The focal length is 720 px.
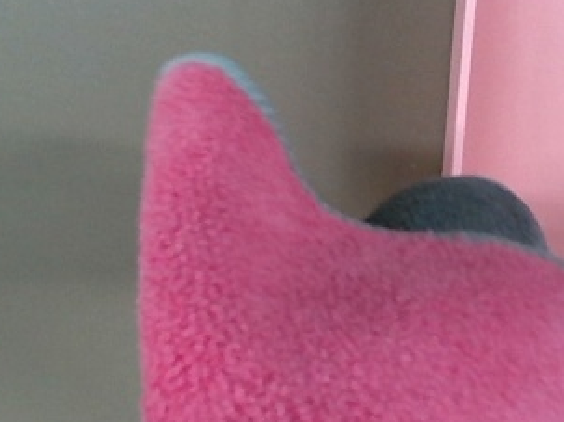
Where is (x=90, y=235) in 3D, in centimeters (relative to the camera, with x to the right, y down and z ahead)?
(-11.4, 1.5, 43.9)

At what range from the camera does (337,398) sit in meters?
0.110

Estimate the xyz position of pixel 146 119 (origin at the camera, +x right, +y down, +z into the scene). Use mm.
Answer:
(-77, -52, 420)

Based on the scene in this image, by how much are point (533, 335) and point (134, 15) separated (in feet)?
1.099

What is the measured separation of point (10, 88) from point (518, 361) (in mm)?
372

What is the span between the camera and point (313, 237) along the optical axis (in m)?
0.133

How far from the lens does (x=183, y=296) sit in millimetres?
121

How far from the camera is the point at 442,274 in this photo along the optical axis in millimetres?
130

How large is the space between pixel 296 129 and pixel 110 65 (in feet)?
0.360

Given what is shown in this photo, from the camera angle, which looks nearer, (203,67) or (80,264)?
(203,67)

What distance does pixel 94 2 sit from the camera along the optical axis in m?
0.407

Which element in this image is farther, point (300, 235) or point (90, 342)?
point (90, 342)

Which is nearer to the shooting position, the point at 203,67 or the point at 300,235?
the point at 300,235

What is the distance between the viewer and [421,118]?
0.405m

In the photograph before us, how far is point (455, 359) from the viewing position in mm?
118

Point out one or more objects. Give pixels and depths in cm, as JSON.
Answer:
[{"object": "cloth", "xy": [347, 408], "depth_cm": 11.0}]

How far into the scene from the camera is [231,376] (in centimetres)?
11.1

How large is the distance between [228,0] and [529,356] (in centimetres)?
32.0
